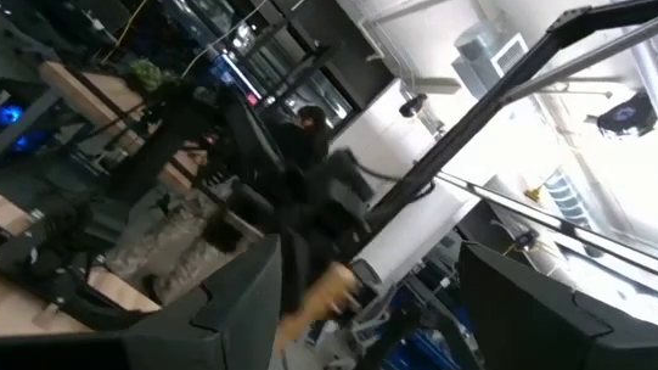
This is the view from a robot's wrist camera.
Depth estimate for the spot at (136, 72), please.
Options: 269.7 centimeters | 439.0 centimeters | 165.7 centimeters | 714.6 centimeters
269.7 centimeters

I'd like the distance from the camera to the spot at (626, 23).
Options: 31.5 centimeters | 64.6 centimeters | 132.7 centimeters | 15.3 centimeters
64.6 centimeters

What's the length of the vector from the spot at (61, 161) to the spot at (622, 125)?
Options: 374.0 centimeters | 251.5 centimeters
374.0 centimeters

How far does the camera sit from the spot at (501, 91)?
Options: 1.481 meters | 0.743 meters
0.743 meters

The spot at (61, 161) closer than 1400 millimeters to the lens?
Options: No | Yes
No

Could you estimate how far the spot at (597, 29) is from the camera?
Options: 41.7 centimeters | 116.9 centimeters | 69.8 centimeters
69.8 centimeters

